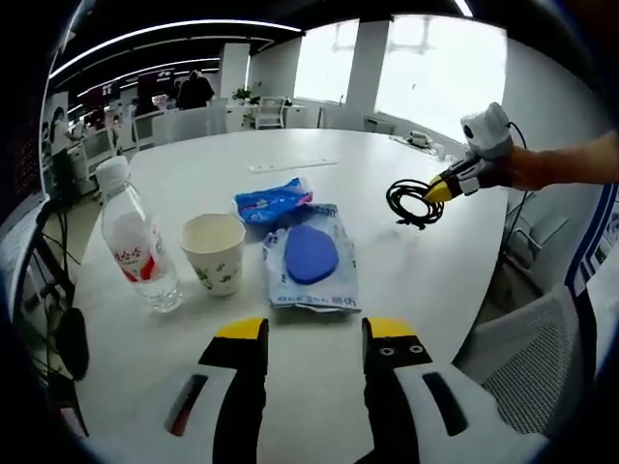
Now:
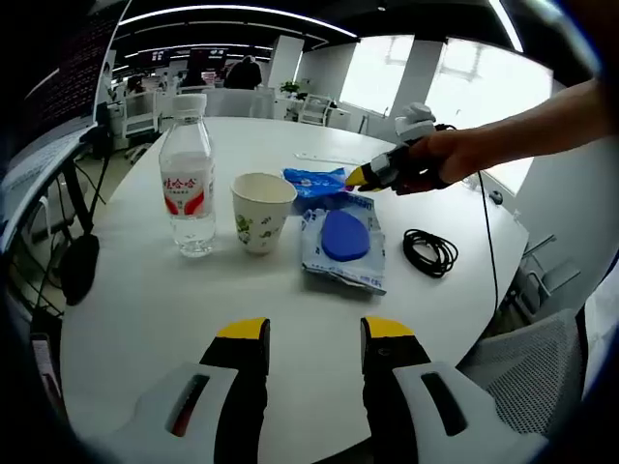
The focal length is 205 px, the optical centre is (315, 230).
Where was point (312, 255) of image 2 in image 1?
[279, 286]
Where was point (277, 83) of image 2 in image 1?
[229, 92]
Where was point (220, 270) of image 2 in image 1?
[193, 320]
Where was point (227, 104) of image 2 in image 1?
[181, 126]
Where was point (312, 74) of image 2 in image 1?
[263, 76]
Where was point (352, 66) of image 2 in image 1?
[301, 60]
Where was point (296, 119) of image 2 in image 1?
[253, 124]
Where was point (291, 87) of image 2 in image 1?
[243, 93]
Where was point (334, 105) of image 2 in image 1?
[289, 103]
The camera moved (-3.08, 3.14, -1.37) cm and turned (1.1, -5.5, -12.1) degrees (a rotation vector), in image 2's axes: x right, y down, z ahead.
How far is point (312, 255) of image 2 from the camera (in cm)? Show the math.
Same point in image 1: (279, 286)
Lens distortion: small
Corrected for the turn = (279, 286) rotated by (-1.1, 5.5, 12.1) degrees = (288, 283)
Shift in y = 283 - 255 = 28 px
Pixels from centre = 283 - 230 = 53 px
Depth = (focal length · move down - pixels from centre · move ahead) / shift = (205 · 3.14 - 53 · (-1.37)) / 28 = (643.7 - (-72.61)) / 28 = 716.31 / 28 = 25.6 cm
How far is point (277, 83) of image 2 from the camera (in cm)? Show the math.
Same point in image 1: (229, 92)
Lens distortion: too large to triangulate
Depth by eye ≈ 477.3 cm
